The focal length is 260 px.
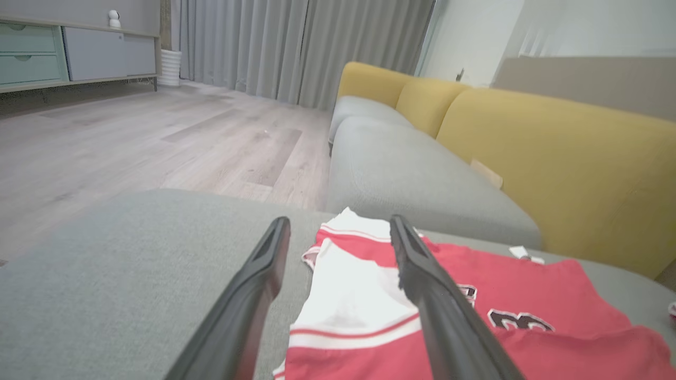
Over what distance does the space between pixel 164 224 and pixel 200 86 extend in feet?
11.712

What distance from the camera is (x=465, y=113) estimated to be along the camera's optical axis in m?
1.336

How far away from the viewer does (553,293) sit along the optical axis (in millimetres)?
345

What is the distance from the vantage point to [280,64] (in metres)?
3.352

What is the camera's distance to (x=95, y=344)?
0.182 meters

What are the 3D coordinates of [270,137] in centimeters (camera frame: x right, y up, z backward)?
(-51.6, 48.7, -197.0)

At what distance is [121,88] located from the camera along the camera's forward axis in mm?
2275

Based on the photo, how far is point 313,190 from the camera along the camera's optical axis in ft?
4.367

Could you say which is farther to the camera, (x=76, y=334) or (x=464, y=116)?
(x=464, y=116)

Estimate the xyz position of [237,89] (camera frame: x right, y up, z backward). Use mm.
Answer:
(-1364, 1523, -3484)

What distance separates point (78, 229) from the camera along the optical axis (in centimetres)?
29.2

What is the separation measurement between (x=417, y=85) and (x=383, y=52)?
1513 millimetres

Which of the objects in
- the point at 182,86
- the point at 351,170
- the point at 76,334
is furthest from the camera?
the point at 182,86

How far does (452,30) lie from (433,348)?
3.081m

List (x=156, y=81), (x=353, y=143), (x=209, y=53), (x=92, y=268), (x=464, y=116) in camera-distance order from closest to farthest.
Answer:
(x=92, y=268) → (x=353, y=143) → (x=464, y=116) → (x=156, y=81) → (x=209, y=53)

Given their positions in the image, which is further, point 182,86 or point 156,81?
point 182,86

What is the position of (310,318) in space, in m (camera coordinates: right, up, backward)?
(-0.023, -0.100, -0.219)

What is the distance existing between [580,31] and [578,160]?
126.9 cm

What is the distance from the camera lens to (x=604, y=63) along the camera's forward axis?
93.7cm

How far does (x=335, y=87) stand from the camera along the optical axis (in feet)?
11.437

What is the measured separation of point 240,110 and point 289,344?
8.873 feet

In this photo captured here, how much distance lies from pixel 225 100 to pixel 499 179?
2.819 m
